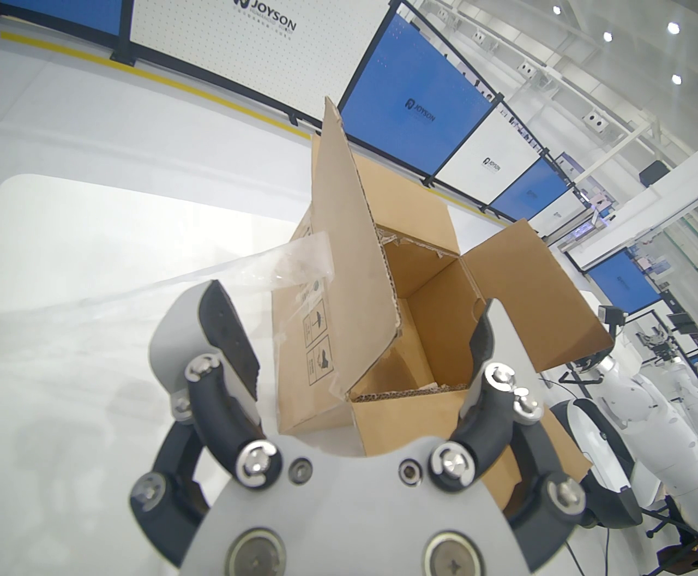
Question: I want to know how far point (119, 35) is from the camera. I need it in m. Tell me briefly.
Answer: Point (119, 35) has a depth from the camera of 1.39 metres.

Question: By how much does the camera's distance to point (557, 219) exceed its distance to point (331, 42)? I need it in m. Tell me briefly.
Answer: Seen from the camera, point (557, 219) lies further off than point (331, 42) by about 2.96 metres.

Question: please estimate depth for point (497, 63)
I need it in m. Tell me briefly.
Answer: From the viewpoint of this photo, point (497, 63) is 4.32 metres away.

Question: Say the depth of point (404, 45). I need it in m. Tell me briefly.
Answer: Point (404, 45) has a depth from the camera of 1.96 metres.

